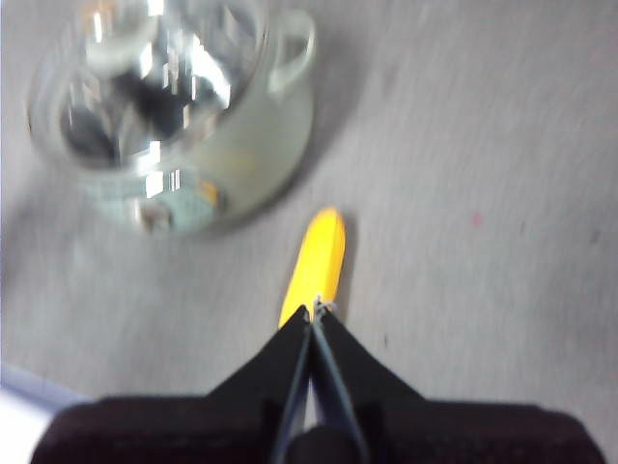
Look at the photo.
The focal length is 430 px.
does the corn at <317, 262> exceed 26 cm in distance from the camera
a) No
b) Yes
b)
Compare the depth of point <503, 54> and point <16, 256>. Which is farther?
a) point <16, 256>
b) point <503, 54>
a)
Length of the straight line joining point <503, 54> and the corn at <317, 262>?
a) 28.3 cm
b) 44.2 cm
a)
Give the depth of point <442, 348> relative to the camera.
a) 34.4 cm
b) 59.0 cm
a)
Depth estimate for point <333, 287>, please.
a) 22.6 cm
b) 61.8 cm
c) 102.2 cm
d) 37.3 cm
d)
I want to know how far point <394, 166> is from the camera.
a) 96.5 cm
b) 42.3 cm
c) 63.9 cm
b)
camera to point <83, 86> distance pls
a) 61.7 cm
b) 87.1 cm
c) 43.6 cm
c)
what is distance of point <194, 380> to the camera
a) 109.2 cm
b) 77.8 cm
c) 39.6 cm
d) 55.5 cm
c)
